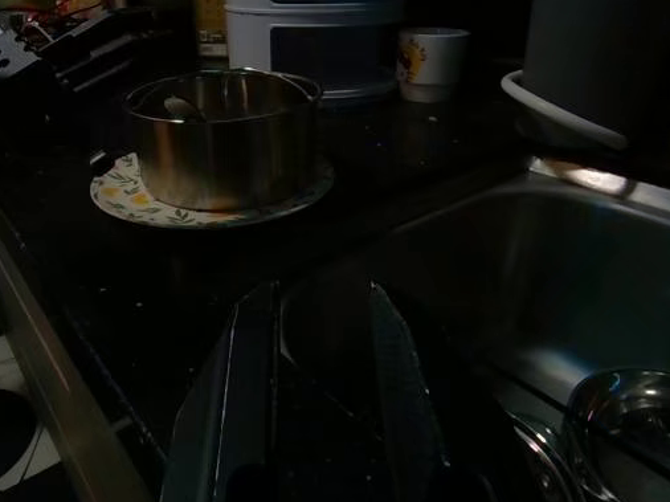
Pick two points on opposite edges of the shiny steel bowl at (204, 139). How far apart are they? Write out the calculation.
Actual size ≈ 14.0 cm
Edge pixels: (129, 139), (315, 139)
Size in pixels = 315 - 129 = 186 px
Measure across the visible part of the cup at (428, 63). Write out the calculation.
Actual size ≈ 7.6 cm
Edge pixels: (398, 61), (460, 67)
Size in pixels = √((460 - 398)² + (67 - 61)²) = 62 px
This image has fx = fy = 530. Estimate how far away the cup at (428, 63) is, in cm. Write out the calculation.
Distance = focal length × actual size / size in pixels = 530 × 7.6 / 62 = 65.0 cm
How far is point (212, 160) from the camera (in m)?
0.365
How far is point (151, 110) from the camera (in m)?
0.432
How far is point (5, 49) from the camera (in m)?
0.294
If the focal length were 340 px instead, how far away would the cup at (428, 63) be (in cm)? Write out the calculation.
Distance = focal length × actual size / size in pixels = 340 × 7.6 / 62 = 41.7 cm
